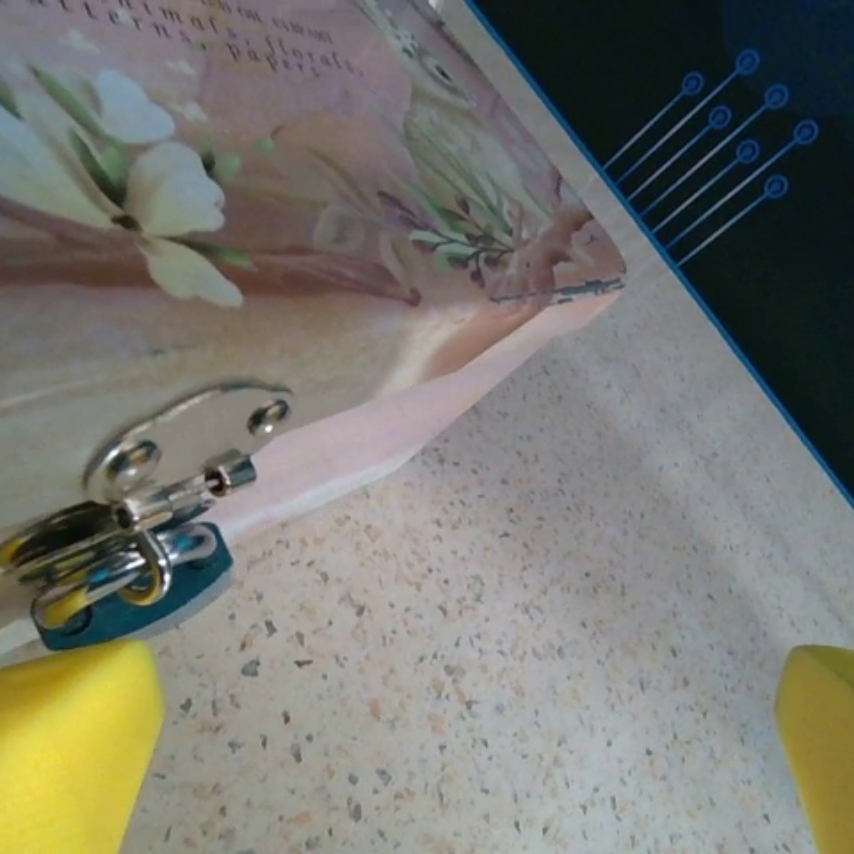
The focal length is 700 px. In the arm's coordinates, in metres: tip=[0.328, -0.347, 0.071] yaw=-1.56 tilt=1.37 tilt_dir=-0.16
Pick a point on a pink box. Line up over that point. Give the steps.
Pink box: at (244, 232)
Going straight down, the gripper lands at: (254, 798)
Error right in the picture: about -0.053 m
Error up in the picture: about 0.026 m
Picture right, in the arm's axes = (cos(yaw), sin(yaw)) = (cos(-1.56), sin(-1.56)) = (0.011, -1.000)
Picture up, in the arm's axes = (-sin(yaw), cos(yaw)) = (1.000, 0.011)
Move = error right * picture right + error up * picture up = -0.053 * (0.011, -1.000) + 0.026 * (1.000, 0.011) = (0.025, 0.053) m
Target = tip + move = (0.328, -0.347) + (0.025, 0.053) = (0.353, -0.294) m
Distance to move = sqrt(0.025^2 + 0.053^2) = 0.059 m
Lined up before moving (within 0.02 m)? 0.059 >= 0.02, so no
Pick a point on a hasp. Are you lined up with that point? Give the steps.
Hasp: at (180, 436)
Going straight down, the gripper lands at: (254, 798)
Error right in the picture: about -0.048 m
Error up in the picture: about 0.006 m
Picture right, in the arm's axes = (cos(yaw), sin(yaw)) = (cos(-1.56), sin(-1.56)) = (0.011, -1.000)
Picture up, in the arm's axes = (-sin(yaw), cos(yaw)) = (1.000, 0.011)
Move = error right * picture right + error up * picture up = -0.048 * (0.011, -1.000) + 0.006 * (1.000, 0.011) = (0.005, 0.048) m
Target = tip + move = (0.328, -0.347) + (0.005, 0.048) = (0.333, -0.299) m
Distance to move = sqrt(0.005^2 + 0.048^2) = 0.048 m
Lined up (within 0.02 m)? 0.048 >= 0.02, so no
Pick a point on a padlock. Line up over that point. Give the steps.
Padlock: at (120, 580)
Going straight down, the gripper lands at: (254, 798)
Error right in the picture: about -0.044 m
Error up in the picture: about 0.000 m
Picture right, in the arm's axes = (cos(yaw), sin(yaw)) = (cos(-1.56), sin(-1.56)) = (0.011, -1.000)
Picture up, in the arm's axes = (-sin(yaw), cos(yaw)) = (1.000, 0.011)
Move = error right * picture right + error up * picture up = -0.044 * (0.011, -1.000) + 0.000 * (1.000, 0.011) = (0.000, 0.044) m
Target = tip + move = (0.328, -0.347) + (0.000, 0.044) = (0.328, -0.303) m
Distance to move = sqrt(0.000^2 + 0.044^2) = 0.044 m
Lined up before moving (within 0.02 m)? 0.044 >= 0.02, so no
